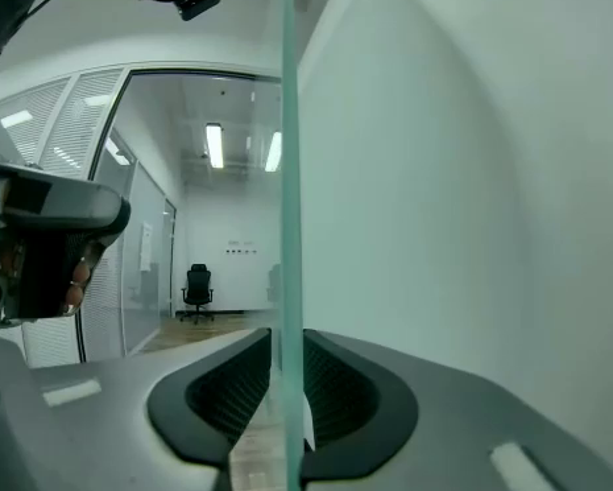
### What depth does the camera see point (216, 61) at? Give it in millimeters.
864 millimeters

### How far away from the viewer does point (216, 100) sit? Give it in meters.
2.321 meters

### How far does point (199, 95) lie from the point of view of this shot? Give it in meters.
2.172 meters

